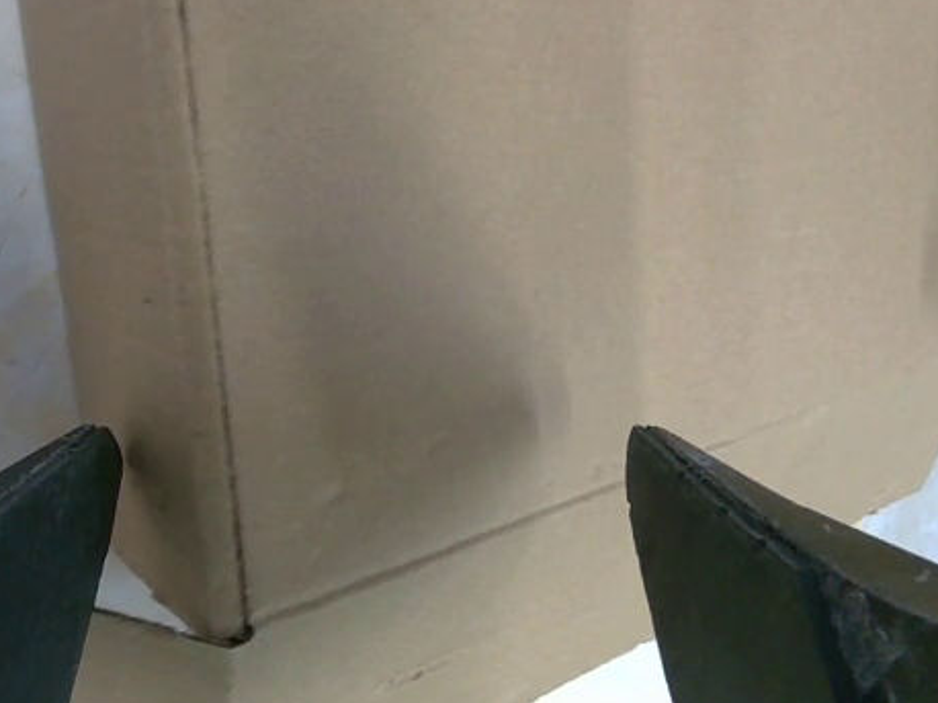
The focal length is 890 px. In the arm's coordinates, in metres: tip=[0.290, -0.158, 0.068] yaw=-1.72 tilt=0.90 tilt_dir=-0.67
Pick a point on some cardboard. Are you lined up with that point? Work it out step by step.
Cardboard: pixel (525, 121)
Going straight down, the gripper lands at: (368, 451)
Error right in the image ~ 0.025 m
Error up in the image ~ 0.054 m
Image right, in the arm's axes = (cos(yaw), sin(yaw)) = (cos(-1.72), sin(-1.72)) = (-0.149, -0.989)
Image up, in the arm's axes = (-sin(yaw), cos(yaw)) = (0.989, -0.149)
Move = error right * image right + error up * image up = 0.025 * (-0.149, -0.989) + 0.054 * (0.989, -0.149) = (0.050, -0.033) m
Goal = tip + move = (0.290, -0.158) + (0.050, -0.033) = (0.340, -0.191) m
Length of the move = sqrt(0.050**2 + (-0.033)**2) = 0.060 m
Lined up (within 0.02 m)? 0.060 >= 0.02, so no
